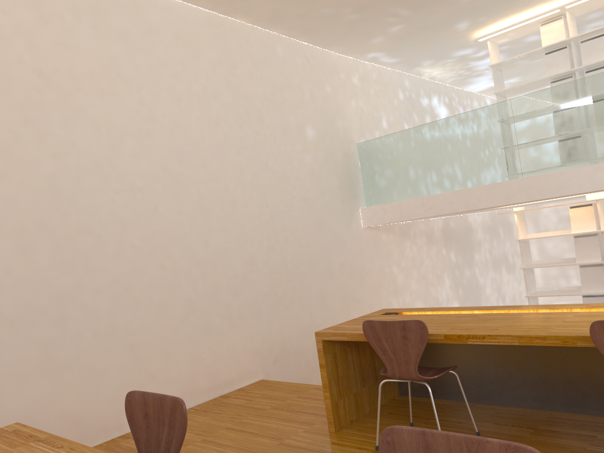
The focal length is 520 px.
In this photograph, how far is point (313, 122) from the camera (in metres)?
5.67

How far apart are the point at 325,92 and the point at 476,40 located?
1.93 metres

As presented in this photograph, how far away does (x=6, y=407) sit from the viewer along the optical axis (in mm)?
3162

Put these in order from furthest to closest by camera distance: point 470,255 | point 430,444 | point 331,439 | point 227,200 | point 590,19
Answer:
point 470,255 > point 590,19 > point 227,200 > point 331,439 > point 430,444

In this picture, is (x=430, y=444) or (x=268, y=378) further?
(x=268, y=378)

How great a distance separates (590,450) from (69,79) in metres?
3.87

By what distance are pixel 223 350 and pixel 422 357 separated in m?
1.72

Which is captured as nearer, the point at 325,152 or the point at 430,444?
the point at 430,444

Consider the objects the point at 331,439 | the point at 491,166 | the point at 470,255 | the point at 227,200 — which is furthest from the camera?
the point at 470,255

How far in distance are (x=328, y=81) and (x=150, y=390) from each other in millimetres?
3825

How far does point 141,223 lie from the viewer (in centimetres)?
399

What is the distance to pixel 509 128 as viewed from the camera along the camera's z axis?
4992 mm

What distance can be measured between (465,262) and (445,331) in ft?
18.2

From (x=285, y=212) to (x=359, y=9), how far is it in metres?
2.12

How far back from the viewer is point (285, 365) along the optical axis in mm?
4900

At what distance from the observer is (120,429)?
3.66 metres

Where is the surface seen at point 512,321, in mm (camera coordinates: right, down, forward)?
(1067, 482, 2648)

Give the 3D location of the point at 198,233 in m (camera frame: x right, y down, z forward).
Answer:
(-0.86, 0.06, 4.36)

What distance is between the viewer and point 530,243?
1002 centimetres

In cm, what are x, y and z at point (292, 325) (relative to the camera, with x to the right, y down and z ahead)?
(-9, 96, 503)

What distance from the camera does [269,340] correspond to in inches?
189

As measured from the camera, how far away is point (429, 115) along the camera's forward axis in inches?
302

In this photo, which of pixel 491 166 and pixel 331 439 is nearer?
pixel 331 439
